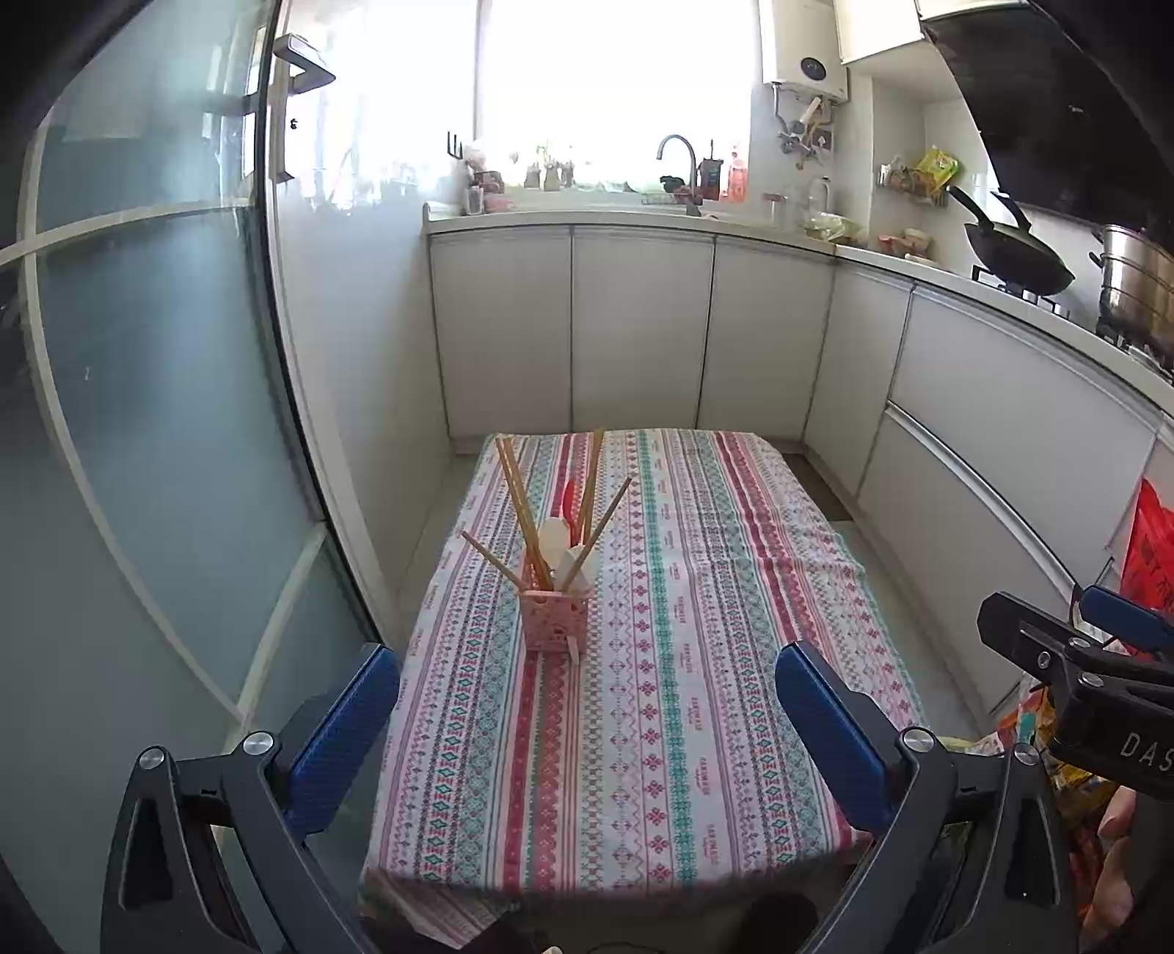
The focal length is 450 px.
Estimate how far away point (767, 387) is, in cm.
135.2
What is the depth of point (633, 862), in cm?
30.4
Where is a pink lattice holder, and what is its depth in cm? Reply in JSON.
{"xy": [552, 617], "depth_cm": 45.5}
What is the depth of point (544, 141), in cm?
132.0
